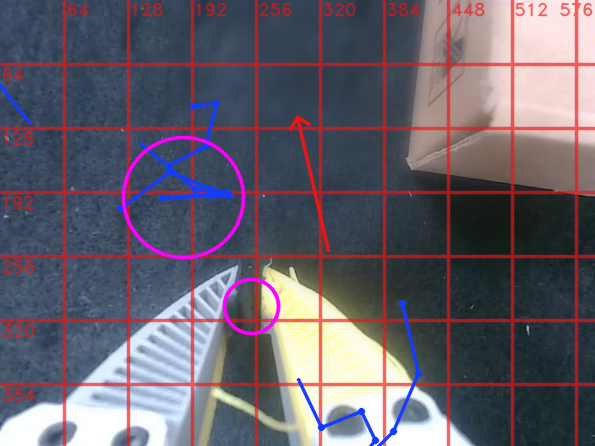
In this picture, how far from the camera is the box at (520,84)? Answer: 8.7 centimeters
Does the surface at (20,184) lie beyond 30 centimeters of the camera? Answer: no
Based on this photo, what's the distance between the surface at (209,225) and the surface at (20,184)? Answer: 6.1 centimeters
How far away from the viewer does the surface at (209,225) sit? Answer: 13.7 centimeters
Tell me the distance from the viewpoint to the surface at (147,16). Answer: 14.0 centimeters
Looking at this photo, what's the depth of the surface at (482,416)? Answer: 13.2 centimeters
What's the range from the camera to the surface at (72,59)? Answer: 13.9 centimeters
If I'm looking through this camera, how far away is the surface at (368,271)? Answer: 13.7 centimeters
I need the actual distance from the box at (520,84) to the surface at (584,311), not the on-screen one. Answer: 9.2 centimeters
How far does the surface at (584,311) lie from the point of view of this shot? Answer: 13.9 centimeters
